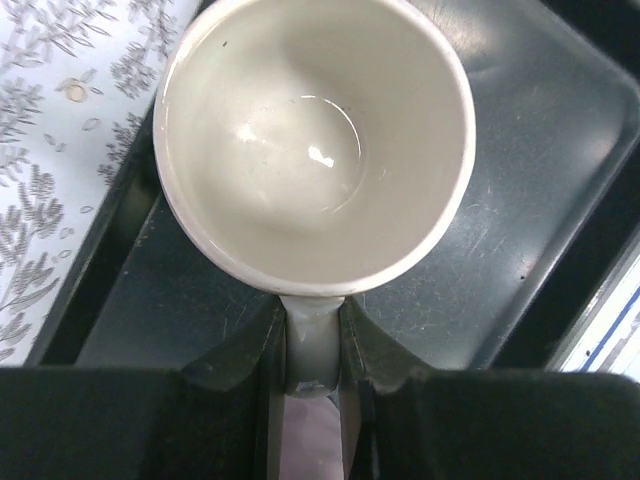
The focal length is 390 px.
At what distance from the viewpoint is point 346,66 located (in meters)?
0.124

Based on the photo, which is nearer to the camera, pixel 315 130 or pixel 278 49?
pixel 278 49

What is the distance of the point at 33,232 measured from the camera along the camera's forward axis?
0.604 feet

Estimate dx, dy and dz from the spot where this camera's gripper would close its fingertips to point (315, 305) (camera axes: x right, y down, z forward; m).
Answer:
(0.002, 0.000, -0.031)

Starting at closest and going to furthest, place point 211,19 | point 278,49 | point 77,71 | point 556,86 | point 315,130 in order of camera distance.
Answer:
1. point 211,19
2. point 278,49
3. point 315,130
4. point 77,71
5. point 556,86

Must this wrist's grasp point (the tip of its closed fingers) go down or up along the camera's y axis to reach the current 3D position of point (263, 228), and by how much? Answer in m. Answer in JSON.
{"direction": "up", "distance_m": 0.024}

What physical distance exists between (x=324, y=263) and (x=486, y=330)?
154 mm

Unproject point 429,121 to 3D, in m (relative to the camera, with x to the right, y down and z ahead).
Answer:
(0.032, -0.037, 0.116)

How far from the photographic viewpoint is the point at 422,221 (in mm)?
111

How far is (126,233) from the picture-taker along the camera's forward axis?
0.182 meters

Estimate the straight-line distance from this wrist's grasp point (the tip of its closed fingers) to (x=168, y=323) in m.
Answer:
0.095

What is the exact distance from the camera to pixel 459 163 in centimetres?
10.6

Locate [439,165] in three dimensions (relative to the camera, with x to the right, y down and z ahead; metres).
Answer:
(0.034, -0.023, 0.113)

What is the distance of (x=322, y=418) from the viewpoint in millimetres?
186

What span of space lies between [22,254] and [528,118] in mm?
266

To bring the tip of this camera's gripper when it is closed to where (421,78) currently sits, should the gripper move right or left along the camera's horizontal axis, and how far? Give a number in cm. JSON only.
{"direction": "right", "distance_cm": 3.2}

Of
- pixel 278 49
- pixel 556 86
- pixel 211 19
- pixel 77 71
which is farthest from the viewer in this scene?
pixel 556 86

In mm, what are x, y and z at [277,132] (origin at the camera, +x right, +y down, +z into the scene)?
(-16, -41, 141)

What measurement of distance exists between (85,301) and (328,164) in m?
0.132

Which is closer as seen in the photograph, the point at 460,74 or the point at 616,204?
the point at 460,74

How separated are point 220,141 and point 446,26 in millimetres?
137

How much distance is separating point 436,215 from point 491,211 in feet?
0.404

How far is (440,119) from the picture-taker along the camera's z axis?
11.3 centimetres

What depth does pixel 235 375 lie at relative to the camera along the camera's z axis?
0.224 ft

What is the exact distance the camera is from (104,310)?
19.5cm

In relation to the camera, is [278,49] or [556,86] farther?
[556,86]

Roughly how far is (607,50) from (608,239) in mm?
100
